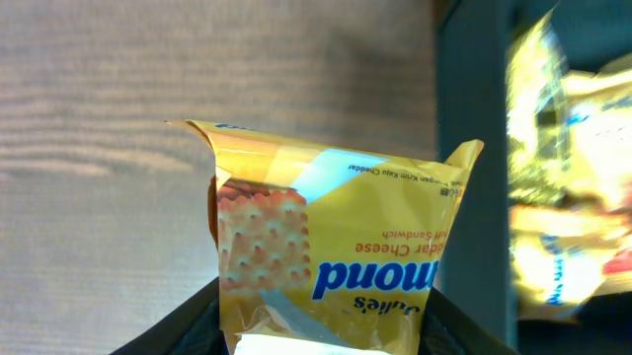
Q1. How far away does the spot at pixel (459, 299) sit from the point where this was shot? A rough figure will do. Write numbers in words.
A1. one hundred sixty-nine millimetres

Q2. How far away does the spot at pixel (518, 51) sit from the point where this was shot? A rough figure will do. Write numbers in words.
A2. one hundred fifty-one millimetres

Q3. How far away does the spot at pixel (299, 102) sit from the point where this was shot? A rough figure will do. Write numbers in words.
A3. two hundred eight millimetres

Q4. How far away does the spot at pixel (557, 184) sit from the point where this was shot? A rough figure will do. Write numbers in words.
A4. one hundred seventy-three millimetres

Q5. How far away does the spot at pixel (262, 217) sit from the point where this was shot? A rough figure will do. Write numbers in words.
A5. sixty-eight millimetres

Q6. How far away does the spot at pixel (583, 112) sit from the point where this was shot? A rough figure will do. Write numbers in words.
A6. one hundred sixty-six millimetres

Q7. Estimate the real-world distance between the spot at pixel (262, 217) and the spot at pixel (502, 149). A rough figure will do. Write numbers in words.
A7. ninety-nine millimetres

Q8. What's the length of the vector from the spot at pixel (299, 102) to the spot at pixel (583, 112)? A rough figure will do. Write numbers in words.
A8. one hundred fifty-eight millimetres

